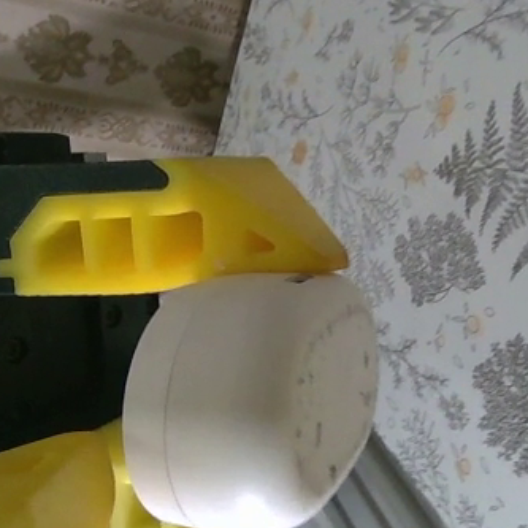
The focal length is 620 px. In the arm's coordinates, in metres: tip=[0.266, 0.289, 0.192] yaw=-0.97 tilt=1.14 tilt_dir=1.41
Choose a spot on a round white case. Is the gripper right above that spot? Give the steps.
Round white case: at (249, 395)
Spot straight below the gripper: (340, 457)
Error right in the picture ≈ -0.005 m
Error up in the picture ≈ 0.010 m
Picture right, in the arm's axes = (cos(yaw), sin(yaw)) = (cos(-0.97), sin(-0.97)) = (0.565, -0.825)
Picture up, in the arm's axes = (-sin(yaw), cos(yaw)) = (0.825, 0.565)
Move = error right × picture right + error up × picture up = -0.005 × (0.565, -0.825) + 0.010 × (0.825, 0.565) = (0.005, 0.010) m
New position = tip + move = (0.266, 0.289) + (0.005, 0.010) = (0.271, 0.299) m
Distance to move = √(0.005² + 0.010²) = 0.011 m
Lined up (within 0.02 m)? 0.011 < 0.02, so yes
